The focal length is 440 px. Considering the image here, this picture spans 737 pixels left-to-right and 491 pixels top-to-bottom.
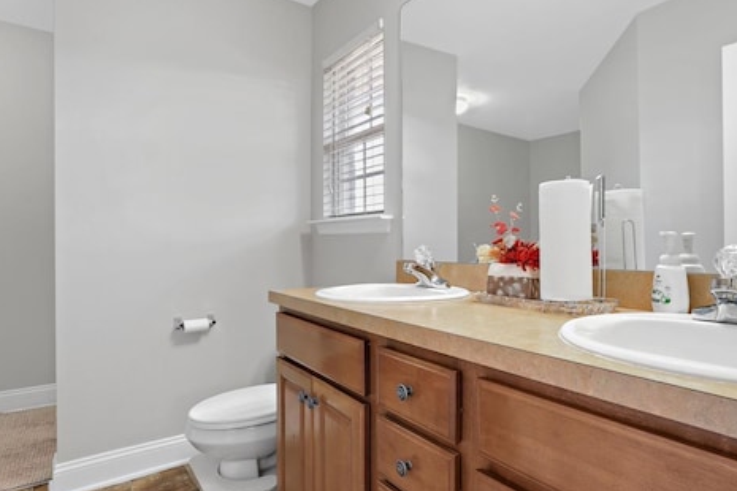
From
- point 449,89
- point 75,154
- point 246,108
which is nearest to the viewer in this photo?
point 449,89

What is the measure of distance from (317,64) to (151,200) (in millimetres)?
1212

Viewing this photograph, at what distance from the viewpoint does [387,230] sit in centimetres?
205

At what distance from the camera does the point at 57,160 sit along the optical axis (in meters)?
2.11

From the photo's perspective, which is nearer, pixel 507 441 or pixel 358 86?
pixel 507 441

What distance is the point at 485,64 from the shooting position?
154 centimetres

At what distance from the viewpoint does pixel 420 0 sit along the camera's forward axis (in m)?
1.80

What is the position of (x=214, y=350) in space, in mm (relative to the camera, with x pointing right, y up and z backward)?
(-807, -565, -2435)

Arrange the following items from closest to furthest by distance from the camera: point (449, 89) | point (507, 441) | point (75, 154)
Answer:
1. point (507, 441)
2. point (449, 89)
3. point (75, 154)

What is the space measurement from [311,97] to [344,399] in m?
2.06

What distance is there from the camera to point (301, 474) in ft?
4.66

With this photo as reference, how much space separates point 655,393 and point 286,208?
2.35m

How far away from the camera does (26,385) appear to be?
10.3 feet

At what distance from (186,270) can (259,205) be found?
1.70ft

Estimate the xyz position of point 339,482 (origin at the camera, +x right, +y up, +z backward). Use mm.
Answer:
(-71, -638, -1185)

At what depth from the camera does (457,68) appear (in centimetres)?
166

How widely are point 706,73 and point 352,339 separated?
1057 millimetres

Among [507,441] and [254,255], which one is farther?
[254,255]

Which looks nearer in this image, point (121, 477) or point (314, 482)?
point (314, 482)

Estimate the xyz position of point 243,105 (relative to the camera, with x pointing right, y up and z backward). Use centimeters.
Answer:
(-68, 77, -252)

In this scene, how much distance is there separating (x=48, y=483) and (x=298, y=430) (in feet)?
4.92

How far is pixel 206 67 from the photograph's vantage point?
7.97ft

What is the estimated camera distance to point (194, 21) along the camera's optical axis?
2.40m
